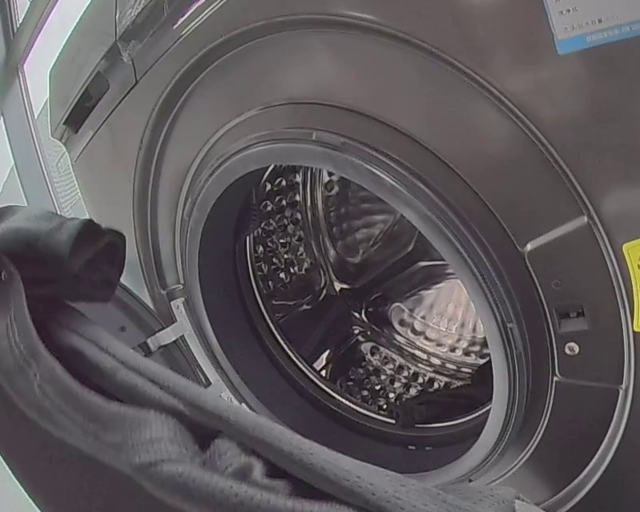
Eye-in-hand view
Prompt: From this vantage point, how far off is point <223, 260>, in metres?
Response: It's 0.423m away.

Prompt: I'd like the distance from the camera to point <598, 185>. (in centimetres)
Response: 16.4cm, roughly.

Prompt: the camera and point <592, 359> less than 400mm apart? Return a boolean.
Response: true

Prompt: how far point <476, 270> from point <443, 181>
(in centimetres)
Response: 5.4cm

